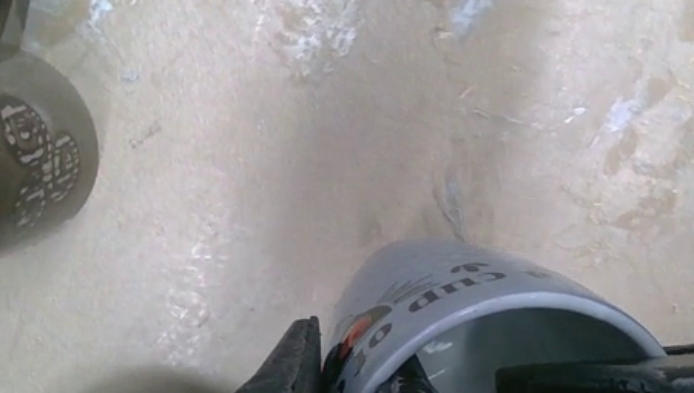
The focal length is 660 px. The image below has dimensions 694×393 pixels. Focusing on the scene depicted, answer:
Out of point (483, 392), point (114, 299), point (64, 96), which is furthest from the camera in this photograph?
point (114, 299)

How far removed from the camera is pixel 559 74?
0.233 meters

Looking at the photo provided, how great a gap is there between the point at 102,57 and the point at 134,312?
0.087 m

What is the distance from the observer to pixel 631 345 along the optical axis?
0.406ft

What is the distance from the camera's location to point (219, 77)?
0.226 metres

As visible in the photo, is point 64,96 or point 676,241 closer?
point 64,96

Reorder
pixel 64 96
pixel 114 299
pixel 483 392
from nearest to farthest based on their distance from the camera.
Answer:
1. pixel 483 392
2. pixel 64 96
3. pixel 114 299

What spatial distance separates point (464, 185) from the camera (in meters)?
0.237

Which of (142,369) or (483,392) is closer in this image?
(483,392)

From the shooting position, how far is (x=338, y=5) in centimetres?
22.5

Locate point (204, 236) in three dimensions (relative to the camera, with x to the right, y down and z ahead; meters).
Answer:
(-0.049, 0.014, 0.234)

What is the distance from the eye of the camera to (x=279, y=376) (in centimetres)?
10.7

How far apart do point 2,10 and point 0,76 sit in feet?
0.107

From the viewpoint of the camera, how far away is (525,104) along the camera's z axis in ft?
0.768

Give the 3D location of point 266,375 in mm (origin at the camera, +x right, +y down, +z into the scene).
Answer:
(-13, 30, 109)

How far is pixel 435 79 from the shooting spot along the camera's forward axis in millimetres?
231

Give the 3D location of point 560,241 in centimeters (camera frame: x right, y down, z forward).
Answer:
(8.0, 1.7, 24.3)

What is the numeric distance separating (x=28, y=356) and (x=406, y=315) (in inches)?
6.76

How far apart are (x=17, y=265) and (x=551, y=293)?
19.0 centimetres

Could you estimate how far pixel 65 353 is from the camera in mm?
237

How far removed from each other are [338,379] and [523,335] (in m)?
0.059

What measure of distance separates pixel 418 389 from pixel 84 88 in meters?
0.169

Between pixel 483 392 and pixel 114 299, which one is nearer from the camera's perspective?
pixel 483 392
